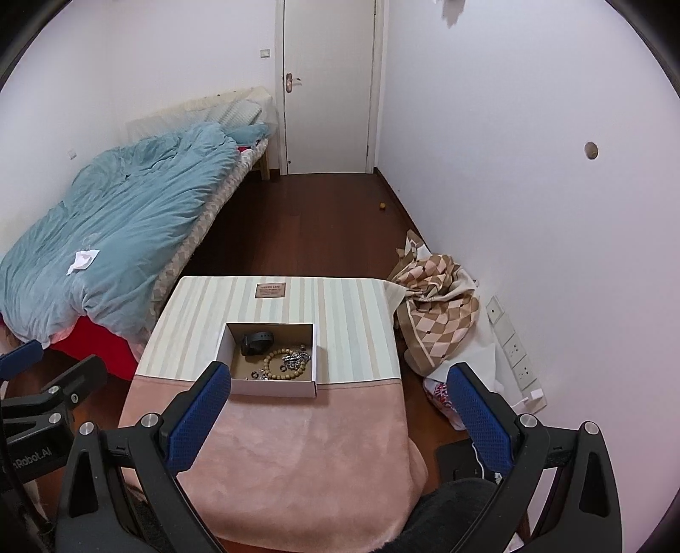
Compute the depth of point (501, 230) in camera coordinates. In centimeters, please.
76.4 cm
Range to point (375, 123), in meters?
2.103 m
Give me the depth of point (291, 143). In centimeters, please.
217.7 cm
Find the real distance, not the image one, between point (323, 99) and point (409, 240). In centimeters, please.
169.4 cm
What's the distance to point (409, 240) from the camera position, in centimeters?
117.0 cm
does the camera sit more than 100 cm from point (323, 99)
yes
